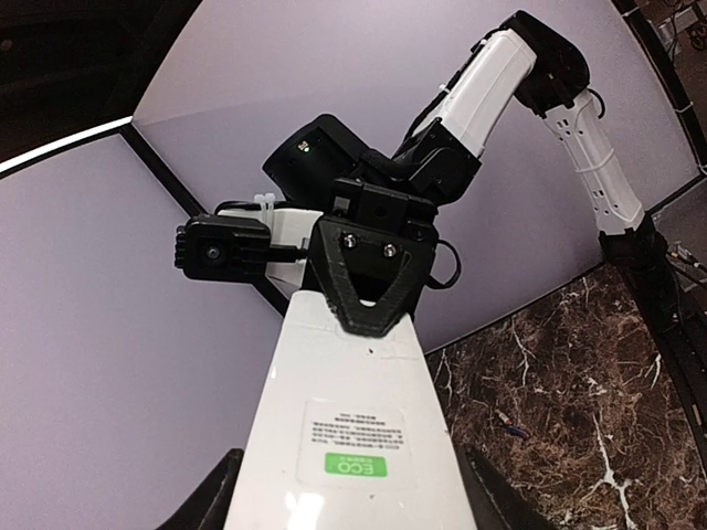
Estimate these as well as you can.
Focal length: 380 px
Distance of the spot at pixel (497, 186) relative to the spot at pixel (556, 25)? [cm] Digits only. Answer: 33.2
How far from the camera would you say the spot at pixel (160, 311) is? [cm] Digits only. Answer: 73.4
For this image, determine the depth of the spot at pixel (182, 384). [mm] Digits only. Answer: 689
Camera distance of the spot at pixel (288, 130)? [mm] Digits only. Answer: 759
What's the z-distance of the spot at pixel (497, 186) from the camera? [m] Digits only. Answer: 0.681
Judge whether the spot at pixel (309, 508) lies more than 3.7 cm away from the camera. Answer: yes
